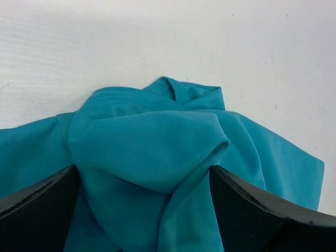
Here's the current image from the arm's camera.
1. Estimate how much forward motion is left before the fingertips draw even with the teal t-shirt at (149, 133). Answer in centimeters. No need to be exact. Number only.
2
